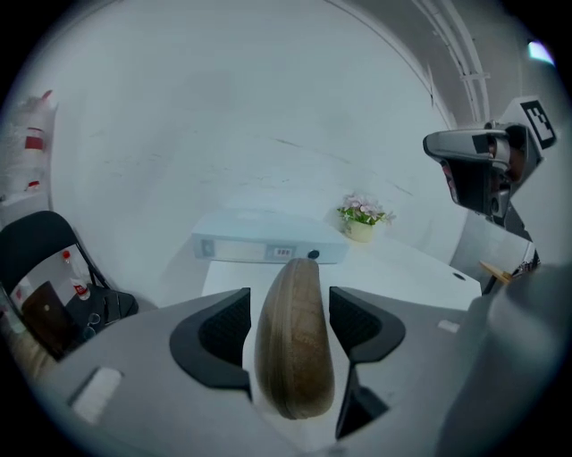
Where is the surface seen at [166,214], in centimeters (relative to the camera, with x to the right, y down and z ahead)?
(-40.4, -4.1, 36.2)

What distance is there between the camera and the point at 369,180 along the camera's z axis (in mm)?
578

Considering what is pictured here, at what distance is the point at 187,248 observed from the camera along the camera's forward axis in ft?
1.355

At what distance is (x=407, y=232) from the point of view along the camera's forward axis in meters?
0.859

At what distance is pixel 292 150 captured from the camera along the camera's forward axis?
0.431m

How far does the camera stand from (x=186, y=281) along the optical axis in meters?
0.425

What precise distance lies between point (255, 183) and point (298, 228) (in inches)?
8.86

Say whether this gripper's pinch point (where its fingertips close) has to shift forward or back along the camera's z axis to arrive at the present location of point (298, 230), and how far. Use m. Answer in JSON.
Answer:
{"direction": "forward", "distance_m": 0.207}

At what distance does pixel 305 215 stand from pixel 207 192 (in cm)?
36.0

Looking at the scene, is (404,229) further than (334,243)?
Yes

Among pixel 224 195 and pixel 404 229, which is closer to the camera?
pixel 224 195

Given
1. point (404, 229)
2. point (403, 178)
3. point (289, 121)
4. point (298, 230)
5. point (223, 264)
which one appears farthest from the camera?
point (404, 229)

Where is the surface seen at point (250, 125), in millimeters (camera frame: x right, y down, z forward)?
(-117, -325, 363)

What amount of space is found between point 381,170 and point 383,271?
0.533m

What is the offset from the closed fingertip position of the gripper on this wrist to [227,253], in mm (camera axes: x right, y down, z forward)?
(-118, -3, 124)

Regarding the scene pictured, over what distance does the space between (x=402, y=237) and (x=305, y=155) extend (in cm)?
97.6

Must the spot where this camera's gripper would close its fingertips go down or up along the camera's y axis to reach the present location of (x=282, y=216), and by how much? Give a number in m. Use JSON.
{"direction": "up", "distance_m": 0.087}

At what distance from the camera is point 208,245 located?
0.218 meters

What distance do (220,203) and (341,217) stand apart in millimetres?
480

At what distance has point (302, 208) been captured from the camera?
20.26 inches

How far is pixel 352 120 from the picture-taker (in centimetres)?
45.5

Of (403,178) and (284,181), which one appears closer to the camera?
(284,181)

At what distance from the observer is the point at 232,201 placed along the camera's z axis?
42.5 centimetres

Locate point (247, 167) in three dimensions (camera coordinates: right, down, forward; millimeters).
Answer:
(-130, -193, 406)

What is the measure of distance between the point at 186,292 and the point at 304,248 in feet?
1.687

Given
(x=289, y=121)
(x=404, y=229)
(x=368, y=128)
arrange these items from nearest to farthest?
(x=289, y=121), (x=368, y=128), (x=404, y=229)

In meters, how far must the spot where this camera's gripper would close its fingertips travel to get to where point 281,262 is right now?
0.159
